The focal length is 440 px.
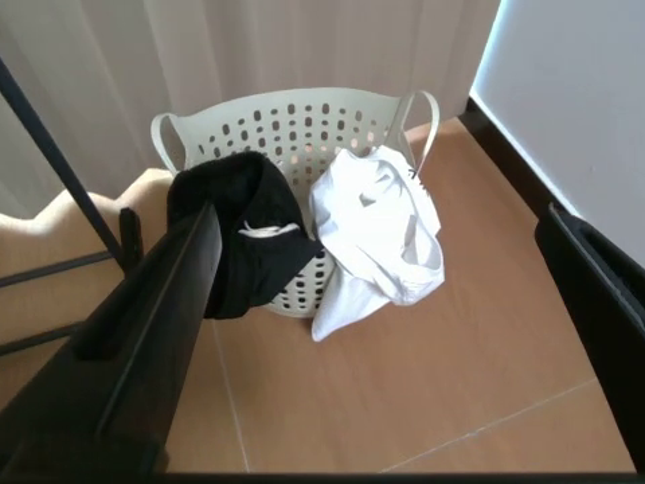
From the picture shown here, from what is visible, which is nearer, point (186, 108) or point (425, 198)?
point (425, 198)

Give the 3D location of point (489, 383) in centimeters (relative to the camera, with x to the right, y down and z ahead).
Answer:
(32.1, 27.2, 81.8)

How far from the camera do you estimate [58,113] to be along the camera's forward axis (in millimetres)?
882

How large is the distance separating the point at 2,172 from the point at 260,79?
22.62 inches

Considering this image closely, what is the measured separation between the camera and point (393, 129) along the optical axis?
2.691 feet

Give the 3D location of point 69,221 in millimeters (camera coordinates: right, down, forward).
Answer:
(-601, -49, 1069)

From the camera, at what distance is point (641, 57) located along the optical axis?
0.734 meters

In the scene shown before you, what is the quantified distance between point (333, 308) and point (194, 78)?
1.903ft

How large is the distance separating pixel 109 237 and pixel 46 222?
35.8cm

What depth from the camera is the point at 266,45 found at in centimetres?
92.6

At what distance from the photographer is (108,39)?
2.712 ft

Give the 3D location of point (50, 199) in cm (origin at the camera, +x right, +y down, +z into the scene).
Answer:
(-64.4, -10.0, 106.7)

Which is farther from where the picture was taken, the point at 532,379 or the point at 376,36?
the point at 376,36

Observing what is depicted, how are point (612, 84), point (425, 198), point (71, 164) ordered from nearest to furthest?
point (425, 198) < point (612, 84) < point (71, 164)

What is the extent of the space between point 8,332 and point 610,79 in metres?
1.281

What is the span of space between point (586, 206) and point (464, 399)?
0.525 m

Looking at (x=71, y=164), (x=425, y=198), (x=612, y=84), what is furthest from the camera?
(x=71, y=164)

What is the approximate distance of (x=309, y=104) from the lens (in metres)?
0.878

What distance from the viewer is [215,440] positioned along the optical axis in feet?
2.529

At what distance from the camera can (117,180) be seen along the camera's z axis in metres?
1.061

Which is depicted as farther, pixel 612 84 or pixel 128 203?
pixel 128 203

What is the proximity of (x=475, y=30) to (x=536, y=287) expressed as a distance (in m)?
0.647

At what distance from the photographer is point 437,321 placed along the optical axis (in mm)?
899
